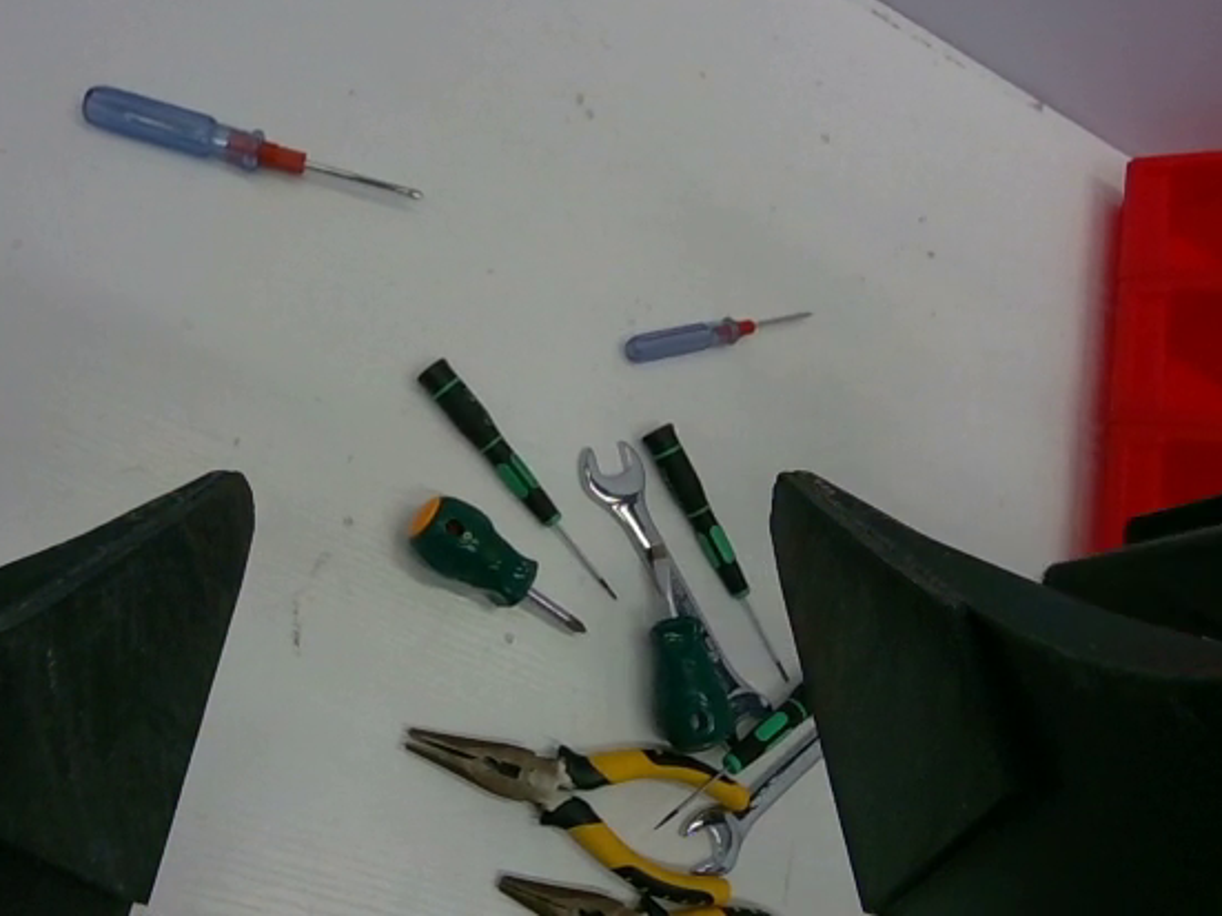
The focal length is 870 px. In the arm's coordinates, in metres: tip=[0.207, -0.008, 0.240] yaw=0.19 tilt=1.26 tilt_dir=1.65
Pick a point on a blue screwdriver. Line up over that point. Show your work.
Blue screwdriver: pixel (185, 127)
Spot straight below the gripper: (332, 625)
Offset right in the picture: about -0.091 m
Offset up in the picture: about 0.227 m
Picture right, in the arm's axes = (cos(yaw), sin(yaw)) = (cos(0.19), sin(0.19)) = (0.982, 0.189)
Picture up, in the arm's axes = (-sin(yaw), cos(yaw)) = (-0.189, 0.982)
Move = offset right * picture right + offset up * picture up = -0.091 * (0.982, 0.189) + 0.227 * (-0.189, 0.982) = (-0.132, 0.206) m
Target = tip + move = (0.207, -0.008) + (-0.132, 0.206) = (0.075, 0.198) m
Length of the move = sqrt((-0.132)^2 + 0.206^2) = 0.245 m
Lined up before moving (within 0.02 m)? 0.245 >= 0.02, so no
